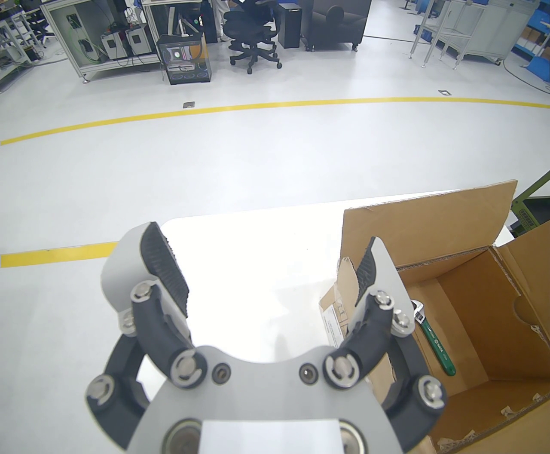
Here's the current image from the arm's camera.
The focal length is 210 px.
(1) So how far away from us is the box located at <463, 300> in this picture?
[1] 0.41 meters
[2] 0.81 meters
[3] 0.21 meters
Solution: 1
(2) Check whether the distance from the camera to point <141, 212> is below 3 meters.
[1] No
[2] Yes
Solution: 2
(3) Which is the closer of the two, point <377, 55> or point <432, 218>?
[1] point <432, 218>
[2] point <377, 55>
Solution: 1
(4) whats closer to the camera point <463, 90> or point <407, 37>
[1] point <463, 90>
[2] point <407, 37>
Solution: 1
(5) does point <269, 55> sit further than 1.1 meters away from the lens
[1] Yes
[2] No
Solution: 1
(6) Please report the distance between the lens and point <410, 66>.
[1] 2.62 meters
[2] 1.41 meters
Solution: 1
